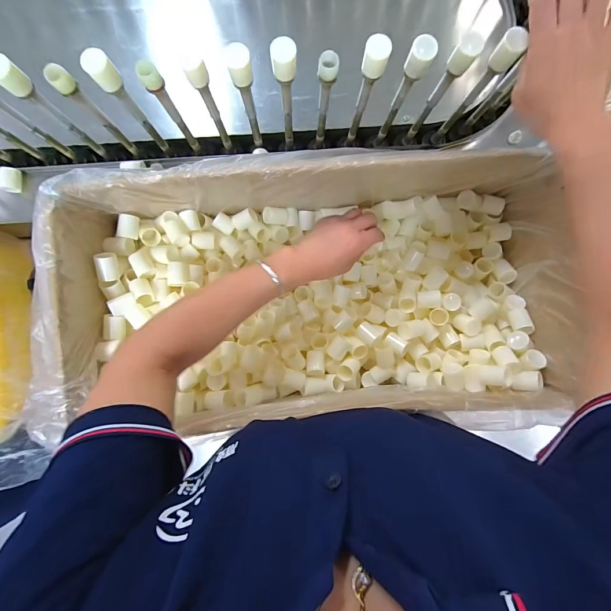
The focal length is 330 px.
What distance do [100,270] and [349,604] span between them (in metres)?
0.454

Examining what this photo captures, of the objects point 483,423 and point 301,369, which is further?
point 301,369

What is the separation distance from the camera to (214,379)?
487 mm

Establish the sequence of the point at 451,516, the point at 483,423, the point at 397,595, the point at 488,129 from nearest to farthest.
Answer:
1. the point at 397,595
2. the point at 451,516
3. the point at 483,423
4. the point at 488,129

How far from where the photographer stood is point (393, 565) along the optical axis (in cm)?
17.8

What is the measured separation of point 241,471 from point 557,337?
1.418 ft

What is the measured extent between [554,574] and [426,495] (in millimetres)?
68

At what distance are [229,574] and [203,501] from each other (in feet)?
0.167

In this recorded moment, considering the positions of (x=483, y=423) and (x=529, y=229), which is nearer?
(x=483, y=423)

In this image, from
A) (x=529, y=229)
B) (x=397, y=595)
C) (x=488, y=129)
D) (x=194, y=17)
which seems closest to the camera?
(x=397, y=595)

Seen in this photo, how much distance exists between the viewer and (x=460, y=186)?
0.502 m

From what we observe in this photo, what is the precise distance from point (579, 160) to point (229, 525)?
0.428m

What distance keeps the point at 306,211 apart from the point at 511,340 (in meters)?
0.372

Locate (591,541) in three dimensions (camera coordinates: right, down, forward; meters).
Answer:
(0.149, 0.123, 0.174)

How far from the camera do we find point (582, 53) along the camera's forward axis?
318 mm

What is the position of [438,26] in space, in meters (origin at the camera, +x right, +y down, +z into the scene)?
(0.295, -0.616, 0.738)

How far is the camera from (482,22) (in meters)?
0.687

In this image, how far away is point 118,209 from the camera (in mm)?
462

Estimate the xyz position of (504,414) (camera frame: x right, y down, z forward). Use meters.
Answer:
(0.236, 0.129, 0.396)

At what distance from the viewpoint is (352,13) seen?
70.5 centimetres

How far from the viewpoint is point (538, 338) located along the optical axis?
47.7 cm

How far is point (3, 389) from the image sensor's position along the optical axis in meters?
0.561
